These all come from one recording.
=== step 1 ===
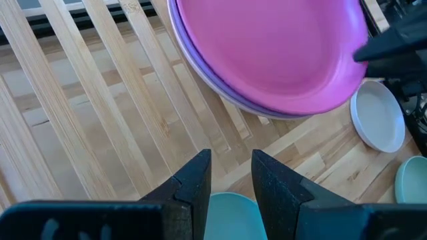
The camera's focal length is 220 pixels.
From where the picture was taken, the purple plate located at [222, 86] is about 16.2 cm away.
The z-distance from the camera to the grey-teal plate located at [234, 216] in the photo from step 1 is 35.0 cm.
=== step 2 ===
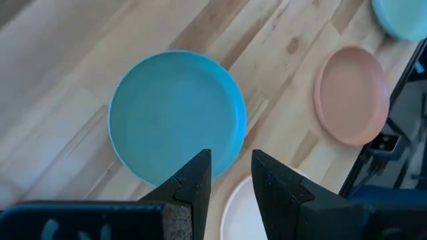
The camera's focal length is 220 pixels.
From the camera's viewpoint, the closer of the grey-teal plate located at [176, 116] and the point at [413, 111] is the grey-teal plate located at [176, 116].
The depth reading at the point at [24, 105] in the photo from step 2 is 24.6 cm.
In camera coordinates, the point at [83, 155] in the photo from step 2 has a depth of 26.6 cm.
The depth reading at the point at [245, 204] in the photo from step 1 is 35.5 cm.
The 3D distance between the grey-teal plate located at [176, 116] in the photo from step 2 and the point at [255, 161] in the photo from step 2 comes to 22.2 cm.
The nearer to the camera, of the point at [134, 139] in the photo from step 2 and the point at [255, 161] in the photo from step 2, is the point at [255, 161] in the photo from step 2.
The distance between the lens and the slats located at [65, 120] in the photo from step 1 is 14.6 cm.
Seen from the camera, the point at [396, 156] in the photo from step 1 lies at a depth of 55.9 cm.
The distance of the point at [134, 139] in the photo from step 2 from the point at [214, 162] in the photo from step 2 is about 11.9 cm.
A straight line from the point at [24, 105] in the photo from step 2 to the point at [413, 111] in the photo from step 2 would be 257.2 cm long.
